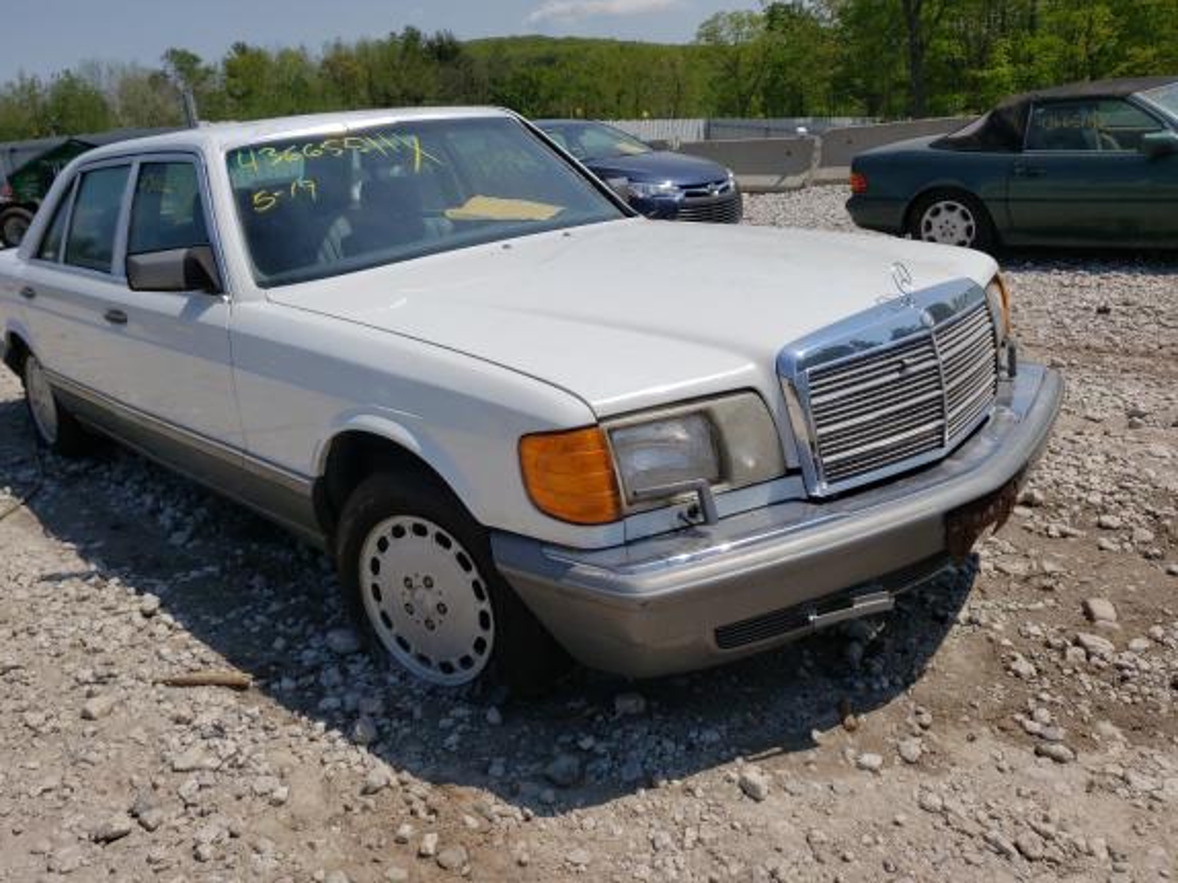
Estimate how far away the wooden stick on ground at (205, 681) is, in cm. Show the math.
Endpoints: (159, 677), (253, 682)
True size ~ 30.8 cm
Size in pixels = sqrt((253 - 159)**2 + (682 - 677)**2) = 94 px
Focal length ~ 1010 px
Depth = focal length * true size / size in pixels = 1010 * 30.8 / 94 = 330.9 cm
